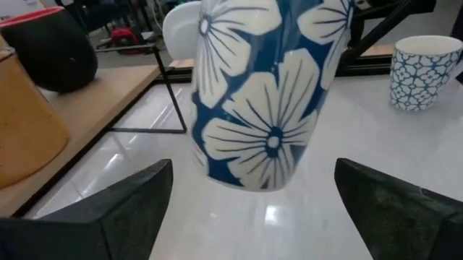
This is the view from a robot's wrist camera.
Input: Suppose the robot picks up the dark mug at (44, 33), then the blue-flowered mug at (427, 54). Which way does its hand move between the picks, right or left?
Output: right
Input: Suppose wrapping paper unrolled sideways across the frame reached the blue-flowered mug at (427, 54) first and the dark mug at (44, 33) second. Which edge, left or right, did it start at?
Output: right
